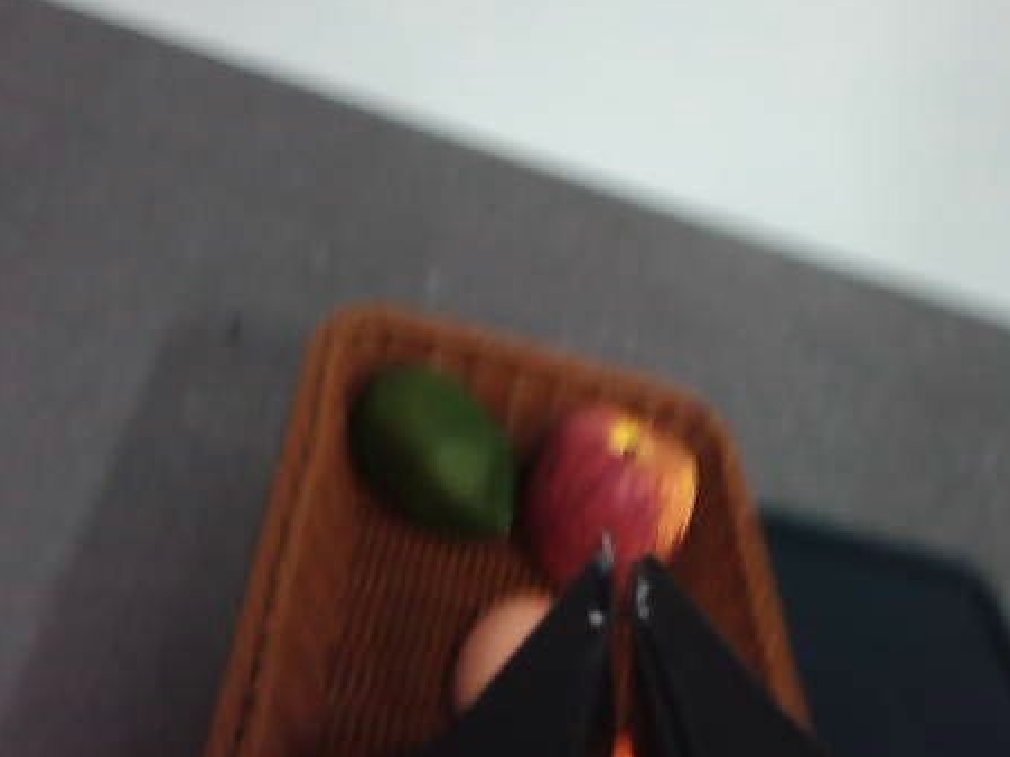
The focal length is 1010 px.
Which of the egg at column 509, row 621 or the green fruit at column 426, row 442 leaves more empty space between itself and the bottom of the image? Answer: the green fruit
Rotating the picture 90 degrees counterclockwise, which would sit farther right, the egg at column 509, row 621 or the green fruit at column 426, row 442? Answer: the egg
